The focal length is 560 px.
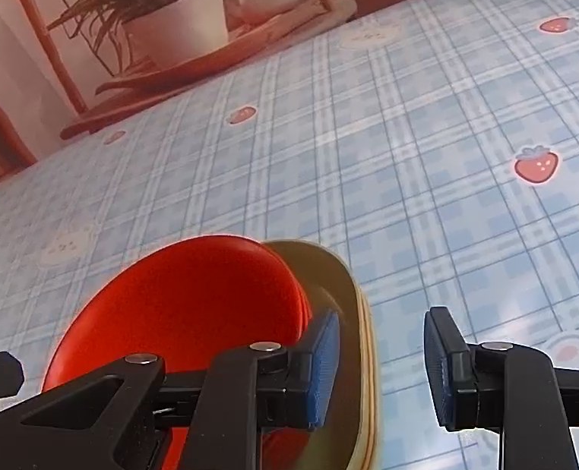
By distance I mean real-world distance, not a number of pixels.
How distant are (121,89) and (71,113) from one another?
96mm

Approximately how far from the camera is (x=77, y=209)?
20.08 inches

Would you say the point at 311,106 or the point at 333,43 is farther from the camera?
the point at 333,43

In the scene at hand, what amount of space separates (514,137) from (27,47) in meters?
0.694

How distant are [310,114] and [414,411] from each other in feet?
0.903

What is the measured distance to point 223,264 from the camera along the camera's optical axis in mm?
203

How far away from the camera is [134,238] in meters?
0.425

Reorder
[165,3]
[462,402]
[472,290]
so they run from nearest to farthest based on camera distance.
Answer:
[462,402] < [472,290] < [165,3]

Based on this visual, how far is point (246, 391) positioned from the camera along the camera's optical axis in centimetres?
8.2

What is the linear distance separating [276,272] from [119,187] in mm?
349

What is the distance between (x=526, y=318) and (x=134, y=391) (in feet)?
0.627

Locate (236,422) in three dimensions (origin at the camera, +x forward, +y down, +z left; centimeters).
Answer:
(7.4, 2.5, 0.8)

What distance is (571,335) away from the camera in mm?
211

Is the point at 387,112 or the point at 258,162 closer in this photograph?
the point at 387,112

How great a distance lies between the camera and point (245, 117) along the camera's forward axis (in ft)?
1.598

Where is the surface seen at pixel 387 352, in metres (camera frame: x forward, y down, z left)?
(0.251, 0.054, -0.043)

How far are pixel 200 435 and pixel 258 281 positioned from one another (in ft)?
0.416

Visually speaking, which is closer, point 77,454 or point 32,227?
point 77,454

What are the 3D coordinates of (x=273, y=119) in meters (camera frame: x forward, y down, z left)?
(0.459, -0.094, 0.014)

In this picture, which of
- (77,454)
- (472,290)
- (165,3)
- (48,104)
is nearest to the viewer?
(77,454)

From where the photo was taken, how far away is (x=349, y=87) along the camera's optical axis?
44.1 cm

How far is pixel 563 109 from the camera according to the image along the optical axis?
1.008ft

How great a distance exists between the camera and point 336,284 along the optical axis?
9.19 inches
